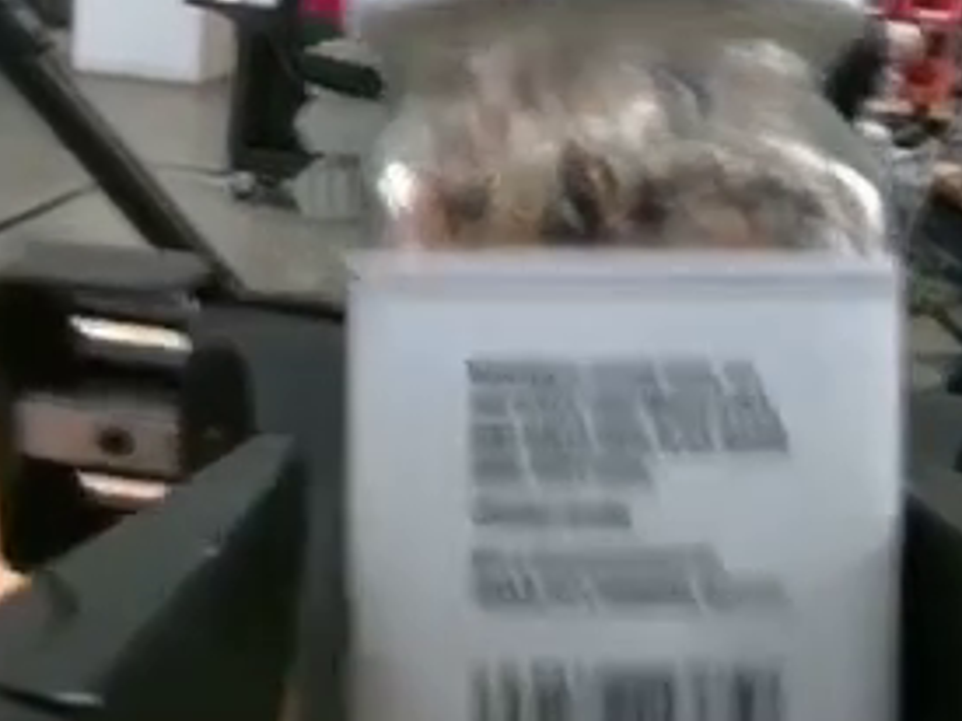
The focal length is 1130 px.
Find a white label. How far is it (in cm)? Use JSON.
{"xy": [627, 411], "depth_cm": 8.0}
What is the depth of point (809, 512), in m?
0.081
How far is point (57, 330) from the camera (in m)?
0.176
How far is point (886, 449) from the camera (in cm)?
8.2
